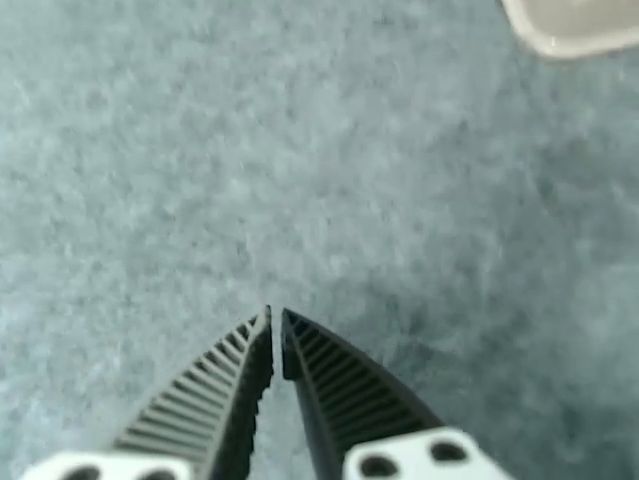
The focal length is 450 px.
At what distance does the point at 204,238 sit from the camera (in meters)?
0.165

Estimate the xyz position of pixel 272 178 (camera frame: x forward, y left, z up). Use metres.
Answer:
(0.167, 0.017, 0.025)

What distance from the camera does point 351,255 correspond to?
152 mm

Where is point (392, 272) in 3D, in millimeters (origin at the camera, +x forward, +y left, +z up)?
(148, -25, -9)

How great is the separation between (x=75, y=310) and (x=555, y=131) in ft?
0.593

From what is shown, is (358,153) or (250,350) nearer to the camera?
(250,350)

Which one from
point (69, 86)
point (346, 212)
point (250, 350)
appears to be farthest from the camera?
point (69, 86)

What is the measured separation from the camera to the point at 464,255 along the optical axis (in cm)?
14.6

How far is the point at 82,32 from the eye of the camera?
213 mm

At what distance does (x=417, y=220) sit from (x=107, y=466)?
0.374ft

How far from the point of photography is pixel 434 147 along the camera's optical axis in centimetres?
15.9

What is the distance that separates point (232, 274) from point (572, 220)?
4.45 inches

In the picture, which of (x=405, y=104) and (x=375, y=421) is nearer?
(x=375, y=421)

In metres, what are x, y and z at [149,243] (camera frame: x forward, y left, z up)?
(0.169, 0.063, 0.000)

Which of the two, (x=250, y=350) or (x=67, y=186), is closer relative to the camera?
(x=250, y=350)

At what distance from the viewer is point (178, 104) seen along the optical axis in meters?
0.187

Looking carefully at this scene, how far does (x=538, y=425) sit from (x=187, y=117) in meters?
0.165

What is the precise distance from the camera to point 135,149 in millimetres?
184

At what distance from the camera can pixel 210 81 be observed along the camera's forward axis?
188mm

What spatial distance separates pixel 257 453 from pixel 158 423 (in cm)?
6.5

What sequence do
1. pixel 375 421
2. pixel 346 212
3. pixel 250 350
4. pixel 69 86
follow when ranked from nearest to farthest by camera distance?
pixel 375 421 < pixel 250 350 < pixel 346 212 < pixel 69 86

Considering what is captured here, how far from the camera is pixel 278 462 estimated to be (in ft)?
0.456

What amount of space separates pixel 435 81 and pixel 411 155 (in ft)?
0.103
